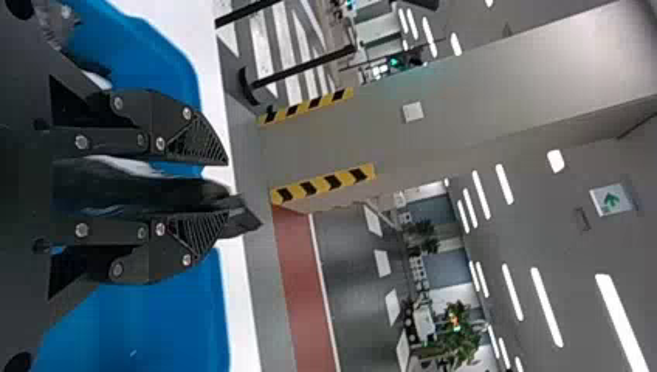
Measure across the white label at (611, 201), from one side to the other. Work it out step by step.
Physical size ≈ 21.0 cm
Opposite edges: (608, 187), (614, 212)
Size in pixels = √((614 - 608)² + (212 - 187)²) = 26 px
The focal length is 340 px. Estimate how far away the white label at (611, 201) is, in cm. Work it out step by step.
Distance = focal length × physical size / size in pixels = 340 × 21.0 / 26 = 274.6 cm
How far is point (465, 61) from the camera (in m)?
2.331
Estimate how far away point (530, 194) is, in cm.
497.3
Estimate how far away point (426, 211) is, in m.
10.761
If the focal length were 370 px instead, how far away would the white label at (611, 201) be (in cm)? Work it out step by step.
Distance = focal length × physical size / size in pixels = 370 × 21.0 / 26 = 298.8 cm
